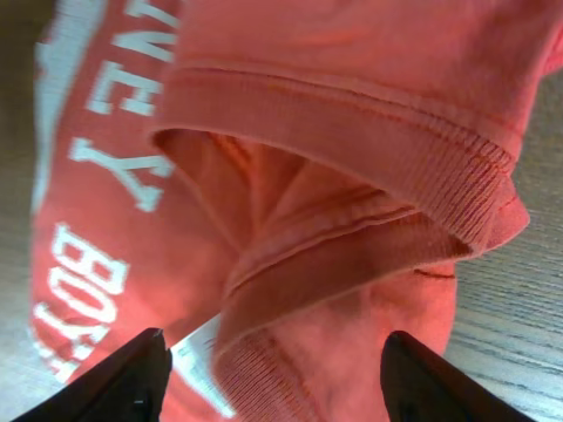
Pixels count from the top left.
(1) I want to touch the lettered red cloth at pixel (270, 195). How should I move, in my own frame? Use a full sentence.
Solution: Relative to the gripper's fingertips, the lettered red cloth at pixel (270, 195) is positioned 0.1 cm left, 3.0 cm up and 2.8 cm forward.
